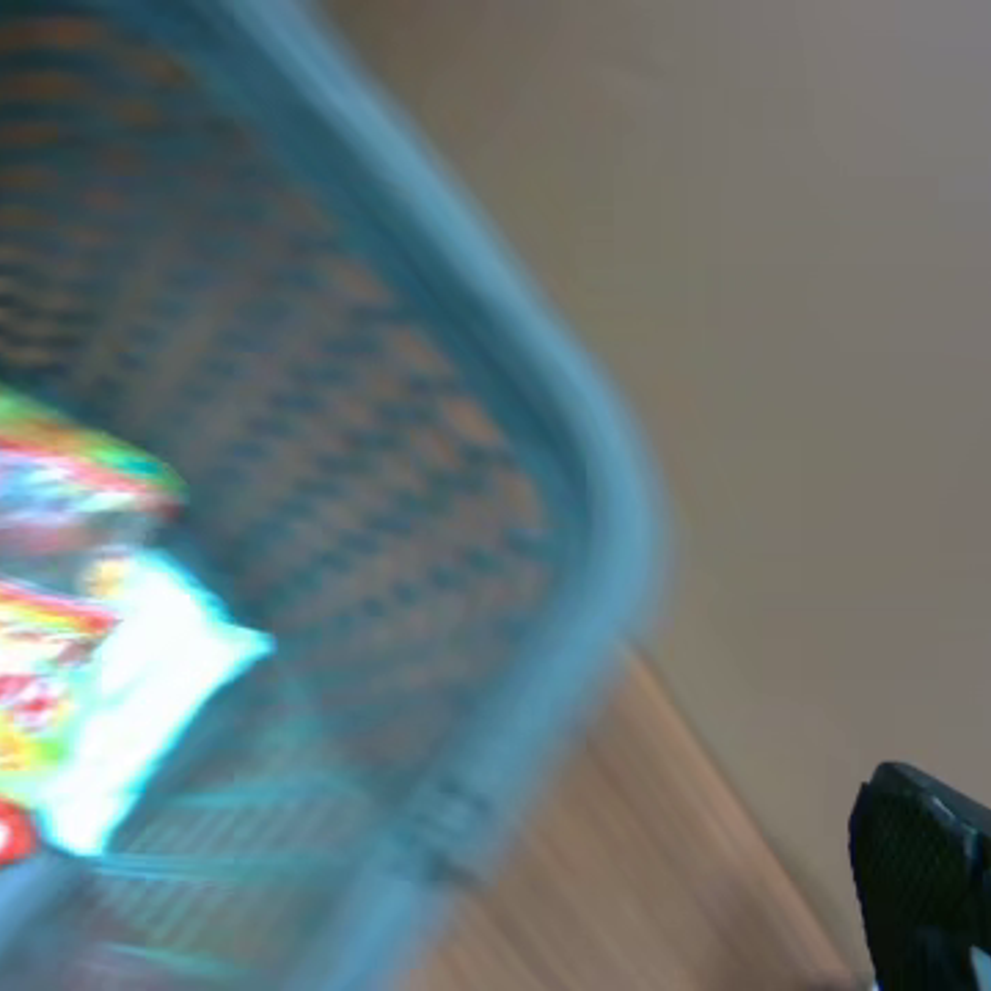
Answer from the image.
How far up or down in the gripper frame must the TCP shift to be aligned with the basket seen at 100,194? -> 0.023 metres up
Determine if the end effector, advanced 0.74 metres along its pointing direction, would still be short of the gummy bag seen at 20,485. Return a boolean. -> false
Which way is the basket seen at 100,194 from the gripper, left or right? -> left
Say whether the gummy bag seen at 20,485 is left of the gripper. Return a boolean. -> true
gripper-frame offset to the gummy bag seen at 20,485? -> 0.184 metres left, then 0.108 metres down, then 0.308 metres forward
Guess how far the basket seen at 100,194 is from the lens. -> 0.370 metres
